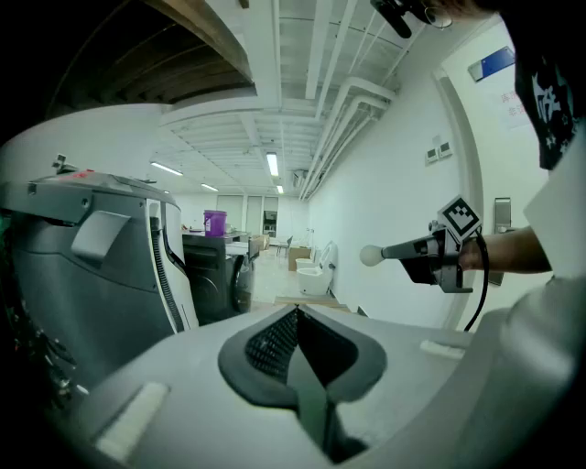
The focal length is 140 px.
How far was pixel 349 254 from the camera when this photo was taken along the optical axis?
1938 mm

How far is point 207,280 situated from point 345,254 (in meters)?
1.864

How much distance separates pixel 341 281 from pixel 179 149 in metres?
4.446

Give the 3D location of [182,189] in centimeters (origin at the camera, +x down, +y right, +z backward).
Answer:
(-177.3, -419.0, -423.1)

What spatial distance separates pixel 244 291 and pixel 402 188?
5.142 feet

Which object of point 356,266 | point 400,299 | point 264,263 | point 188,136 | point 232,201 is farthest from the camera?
point 232,201

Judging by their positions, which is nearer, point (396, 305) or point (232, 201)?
point (396, 305)

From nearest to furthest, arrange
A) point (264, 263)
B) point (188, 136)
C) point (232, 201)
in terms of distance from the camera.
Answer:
point (188, 136) → point (264, 263) → point (232, 201)

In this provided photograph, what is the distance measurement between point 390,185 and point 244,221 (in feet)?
15.101

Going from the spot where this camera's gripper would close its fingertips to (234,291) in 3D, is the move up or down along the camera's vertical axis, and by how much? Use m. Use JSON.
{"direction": "down", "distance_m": 0.320}

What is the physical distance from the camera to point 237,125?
191.9cm

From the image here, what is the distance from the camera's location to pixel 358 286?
1.605 m

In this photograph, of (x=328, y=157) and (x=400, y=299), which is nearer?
(x=400, y=299)

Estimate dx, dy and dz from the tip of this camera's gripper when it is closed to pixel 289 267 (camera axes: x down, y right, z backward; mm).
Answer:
(788, -125, -3492)

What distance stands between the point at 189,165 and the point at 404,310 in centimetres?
548.5

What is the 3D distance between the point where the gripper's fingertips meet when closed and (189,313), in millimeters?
746

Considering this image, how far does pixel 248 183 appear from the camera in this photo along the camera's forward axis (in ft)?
14.668

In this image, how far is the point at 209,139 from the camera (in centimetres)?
227.4

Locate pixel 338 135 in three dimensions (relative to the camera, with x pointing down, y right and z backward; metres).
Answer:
(-1.388, 0.603, -1.603)

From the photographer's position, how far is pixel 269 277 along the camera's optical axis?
3088 millimetres

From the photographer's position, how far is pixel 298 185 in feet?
14.661

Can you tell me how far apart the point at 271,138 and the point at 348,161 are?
1549 mm

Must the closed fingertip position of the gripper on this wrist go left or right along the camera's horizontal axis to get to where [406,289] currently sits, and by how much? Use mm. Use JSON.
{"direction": "right", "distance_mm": 870}

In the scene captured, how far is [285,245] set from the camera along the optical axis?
4.933 meters

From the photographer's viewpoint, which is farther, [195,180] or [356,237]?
[195,180]

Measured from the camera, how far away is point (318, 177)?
12.177 ft

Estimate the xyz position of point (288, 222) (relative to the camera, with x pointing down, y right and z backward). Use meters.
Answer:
(-0.504, -0.191, -4.911)
